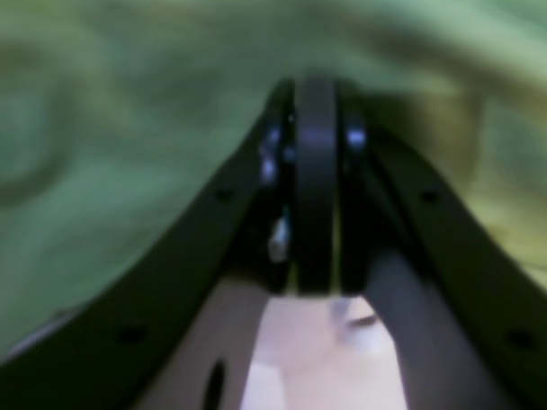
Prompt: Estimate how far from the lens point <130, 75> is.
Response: 5.6 inches

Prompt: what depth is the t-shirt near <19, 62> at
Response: 5.9 inches

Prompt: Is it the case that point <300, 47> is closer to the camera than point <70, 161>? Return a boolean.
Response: true

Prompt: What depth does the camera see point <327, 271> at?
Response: 3.8 inches

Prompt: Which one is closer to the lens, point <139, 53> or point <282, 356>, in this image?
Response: point <139, 53>

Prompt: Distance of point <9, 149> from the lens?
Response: 6.4 inches

